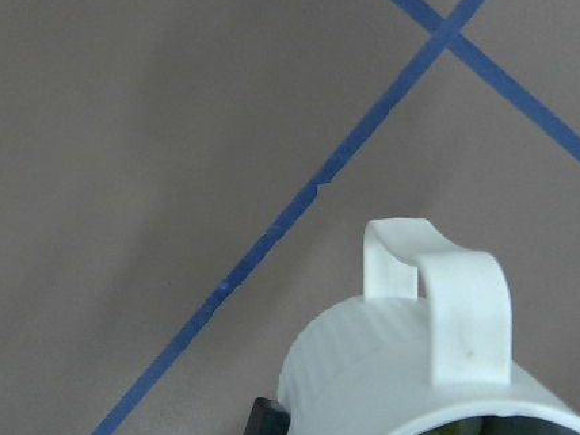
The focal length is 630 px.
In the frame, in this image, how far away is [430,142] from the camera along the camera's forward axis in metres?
0.343

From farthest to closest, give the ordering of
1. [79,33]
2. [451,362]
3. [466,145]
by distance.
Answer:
[466,145] > [79,33] > [451,362]

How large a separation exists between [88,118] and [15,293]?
114 mm

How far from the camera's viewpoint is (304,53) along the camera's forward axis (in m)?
0.326

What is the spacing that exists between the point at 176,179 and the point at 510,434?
0.689ft

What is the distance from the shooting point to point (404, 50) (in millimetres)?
328

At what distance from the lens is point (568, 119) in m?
0.342

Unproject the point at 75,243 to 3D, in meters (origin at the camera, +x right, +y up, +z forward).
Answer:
(-0.122, -0.015, 0.353)

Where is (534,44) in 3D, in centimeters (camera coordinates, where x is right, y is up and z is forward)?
(12.6, 8.9, 32.9)

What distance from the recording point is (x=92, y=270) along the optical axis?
14.11 inches

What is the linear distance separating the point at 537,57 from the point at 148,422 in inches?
12.09

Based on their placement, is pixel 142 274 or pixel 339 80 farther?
pixel 142 274

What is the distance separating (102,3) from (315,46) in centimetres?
11.1

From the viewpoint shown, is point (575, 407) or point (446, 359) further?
point (575, 407)

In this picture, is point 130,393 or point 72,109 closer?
point 72,109

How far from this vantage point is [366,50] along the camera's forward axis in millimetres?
327

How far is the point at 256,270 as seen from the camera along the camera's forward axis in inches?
14.26

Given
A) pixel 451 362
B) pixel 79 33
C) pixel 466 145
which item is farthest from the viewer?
pixel 466 145

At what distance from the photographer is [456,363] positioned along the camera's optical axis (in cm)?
15.3

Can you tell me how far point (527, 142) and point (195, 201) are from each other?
0.183 metres

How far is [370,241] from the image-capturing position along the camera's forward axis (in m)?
0.209

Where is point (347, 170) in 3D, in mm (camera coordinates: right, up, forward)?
(31, 26, 346)

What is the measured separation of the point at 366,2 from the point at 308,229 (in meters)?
0.125
